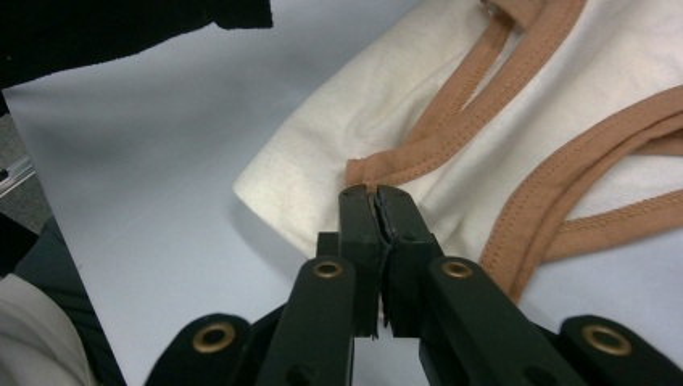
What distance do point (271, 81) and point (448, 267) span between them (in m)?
0.140

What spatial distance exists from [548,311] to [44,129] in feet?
0.853

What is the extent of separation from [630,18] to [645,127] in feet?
0.185

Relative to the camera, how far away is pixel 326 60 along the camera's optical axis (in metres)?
0.176

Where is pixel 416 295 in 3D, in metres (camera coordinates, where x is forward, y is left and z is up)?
(0.078, -0.017, -0.023)

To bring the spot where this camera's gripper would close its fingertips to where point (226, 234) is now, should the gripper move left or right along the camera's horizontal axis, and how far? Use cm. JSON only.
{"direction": "left", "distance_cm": 5.6}

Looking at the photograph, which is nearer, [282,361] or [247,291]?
[282,361]

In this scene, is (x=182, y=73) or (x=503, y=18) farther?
(x=182, y=73)

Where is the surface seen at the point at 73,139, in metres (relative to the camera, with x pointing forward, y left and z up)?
(0.190, 0.146, 0.029)

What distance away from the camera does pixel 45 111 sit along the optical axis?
20.5 centimetres

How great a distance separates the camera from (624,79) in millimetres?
133

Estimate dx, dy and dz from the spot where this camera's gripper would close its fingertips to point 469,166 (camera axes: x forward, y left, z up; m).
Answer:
(0.004, -0.034, 0.015)

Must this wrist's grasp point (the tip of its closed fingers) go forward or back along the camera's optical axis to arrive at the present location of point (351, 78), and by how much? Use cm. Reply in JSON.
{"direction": "forward", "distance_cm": 3.5}

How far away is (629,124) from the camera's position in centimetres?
12.3

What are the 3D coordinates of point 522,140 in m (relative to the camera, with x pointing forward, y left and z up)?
(0.131, -0.068, 0.019)

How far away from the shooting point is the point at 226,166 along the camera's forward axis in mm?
159

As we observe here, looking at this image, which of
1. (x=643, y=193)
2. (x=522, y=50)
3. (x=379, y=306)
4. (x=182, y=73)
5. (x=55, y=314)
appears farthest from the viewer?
(x=55, y=314)

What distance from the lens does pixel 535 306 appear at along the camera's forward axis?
0.107 metres

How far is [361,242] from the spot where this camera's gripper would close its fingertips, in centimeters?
3.6

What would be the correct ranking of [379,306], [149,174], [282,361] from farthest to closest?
[149,174] > [379,306] > [282,361]

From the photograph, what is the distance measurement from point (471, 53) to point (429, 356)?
0.421 ft

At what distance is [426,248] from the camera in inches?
2.98

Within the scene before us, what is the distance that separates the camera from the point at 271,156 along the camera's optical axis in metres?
0.123

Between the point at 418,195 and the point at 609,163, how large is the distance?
0.068 meters

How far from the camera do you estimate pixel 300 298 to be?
2.44 inches

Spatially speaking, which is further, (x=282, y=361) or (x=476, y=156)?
(x=476, y=156)

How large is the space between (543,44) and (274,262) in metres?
0.134
